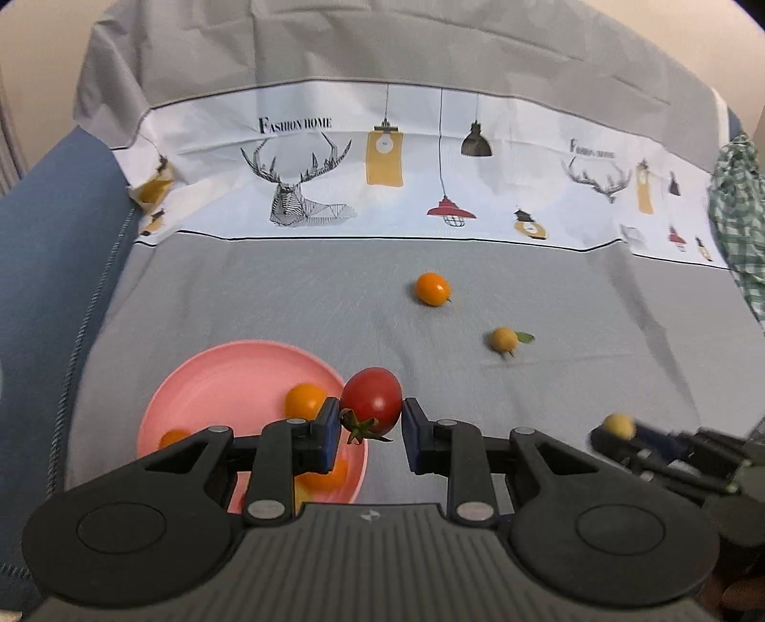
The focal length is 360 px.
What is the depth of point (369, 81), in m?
0.479
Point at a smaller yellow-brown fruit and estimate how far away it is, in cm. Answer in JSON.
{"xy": [504, 338], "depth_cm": 36.9}
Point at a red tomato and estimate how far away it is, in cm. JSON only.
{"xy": [372, 401], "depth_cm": 14.4}
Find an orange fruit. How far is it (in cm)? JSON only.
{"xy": [432, 289], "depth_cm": 40.2}
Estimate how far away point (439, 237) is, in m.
0.494
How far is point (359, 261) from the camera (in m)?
0.450
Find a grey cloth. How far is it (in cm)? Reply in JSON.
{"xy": [296, 297], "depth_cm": 40.2}
